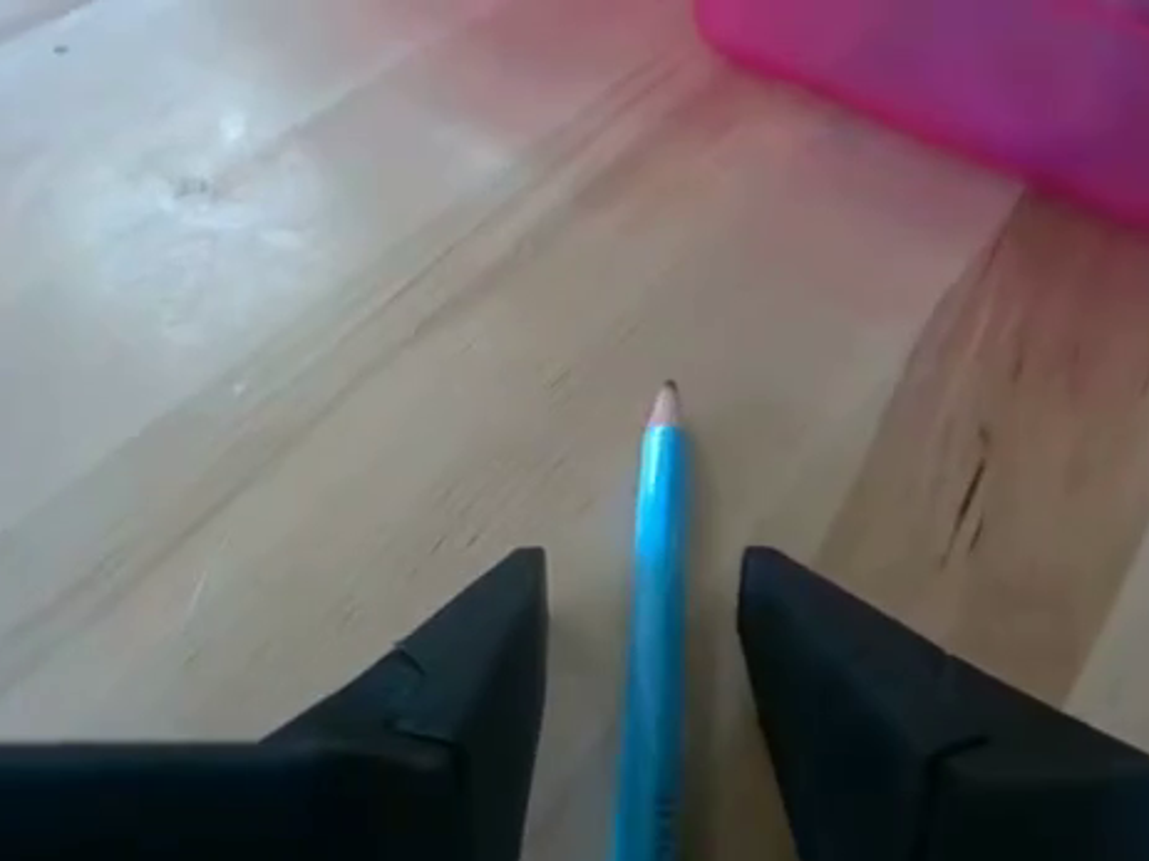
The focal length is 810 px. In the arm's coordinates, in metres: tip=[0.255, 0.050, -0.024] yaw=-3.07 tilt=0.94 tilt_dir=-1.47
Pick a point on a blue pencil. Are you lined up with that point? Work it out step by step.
Blue pencil: at (656, 571)
Spot straight below the gripper: (655, 593)
Offset right in the picture ≈ -0.001 m
Offset up in the picture ≈ 0.000 m
Picture right, in the arm's axes = (cos(yaw), sin(yaw)) = (cos(-3.07), sin(-3.07)) = (-0.997, -0.072)
Picture up, in the arm's axes = (-sin(yaw), cos(yaw)) = (0.072, -0.997)
Move = offset right × picture right + offset up × picture up = -0.001 × (-0.997, -0.072) + 0.000 × (0.072, -0.997) = (0.001, 0.000) m
Goal = tip + move = (0.255, 0.050) + (0.001, 0.000) = (0.256, 0.050) m
Distance to move = √(0.001² + 0.000²) = 0.001 m
Lined up (within 0.02 m)? 0.001 < 0.02, so yes
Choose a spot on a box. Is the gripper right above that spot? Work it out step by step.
Box: at (1073, 100)
Spot straight below the gripper: (655, 593)
Offset right in the picture ≈ 0.077 m
Offset up in the picture ≈ 0.085 m
Picture right, in the arm's axes = (cos(yaw), sin(yaw)) = (cos(-3.07), sin(-3.07)) = (-0.997, -0.072)
Picture up, in the arm's axes = (-sin(yaw), cos(yaw)) = (0.072, -0.997)
Move = offset right × picture right + offset up × picture up = 0.077 × (-0.997, -0.072) + 0.085 × (0.072, -0.997) = (-0.071, -0.090) m
Goal = tip + move = (0.255, 0.050) + (-0.071, -0.090) = (0.184, -0.040) m
Distance to move = √((-0.071)² + (-0.090)²) = 0.115 m
Lined up (within 0.02 m)? 0.115 ≥ 0.02, so no
